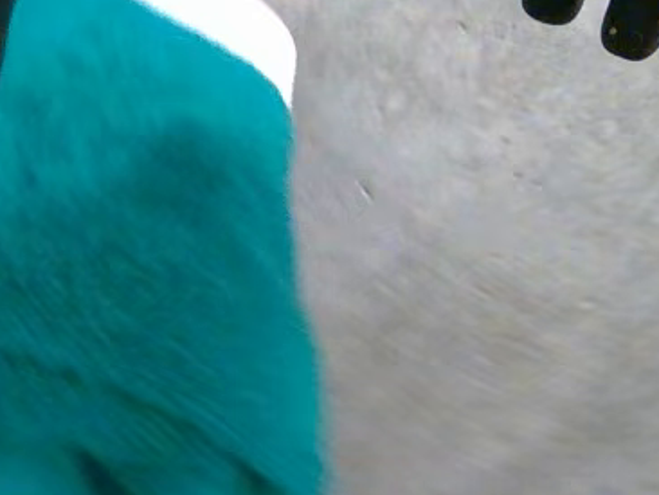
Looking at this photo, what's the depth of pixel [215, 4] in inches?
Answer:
19.3
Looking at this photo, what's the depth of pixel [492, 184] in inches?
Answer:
25.4
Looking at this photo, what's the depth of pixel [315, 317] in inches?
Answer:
29.9
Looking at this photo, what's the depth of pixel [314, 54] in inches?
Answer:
22.4
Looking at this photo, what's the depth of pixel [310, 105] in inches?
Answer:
23.6
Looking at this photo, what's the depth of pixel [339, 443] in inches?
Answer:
35.0
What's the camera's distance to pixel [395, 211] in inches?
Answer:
26.2
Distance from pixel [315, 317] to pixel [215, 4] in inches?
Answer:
14.6
